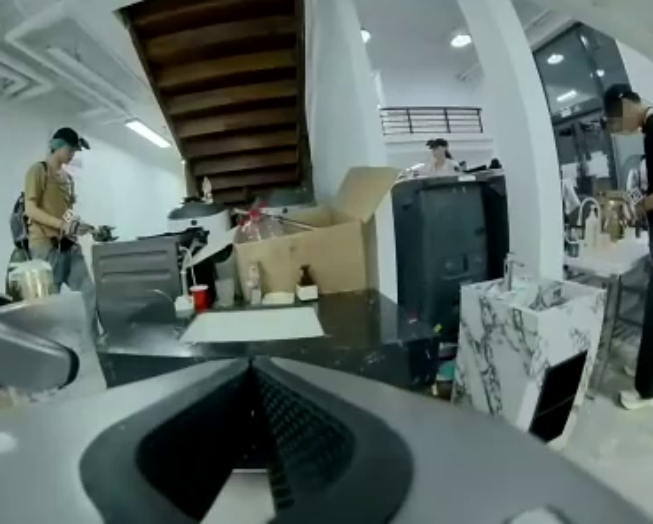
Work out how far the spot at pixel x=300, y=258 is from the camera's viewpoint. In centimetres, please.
109.0
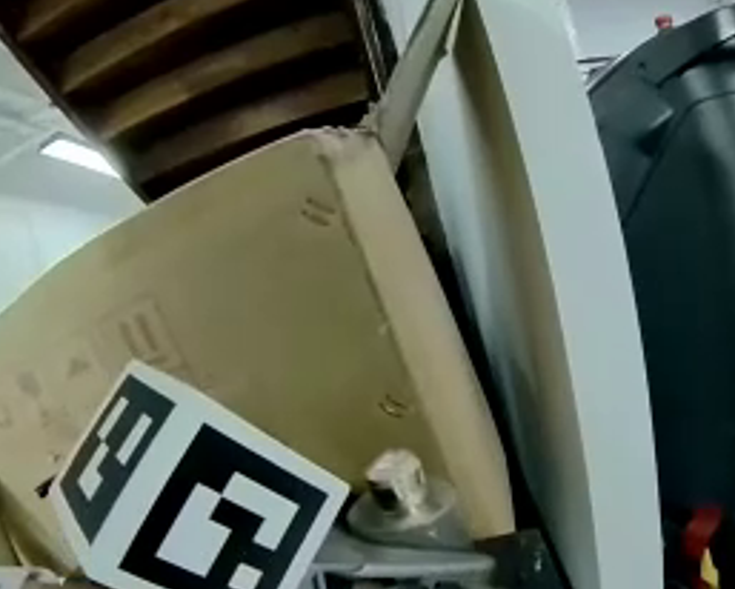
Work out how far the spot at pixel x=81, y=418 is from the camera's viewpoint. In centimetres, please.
28.7
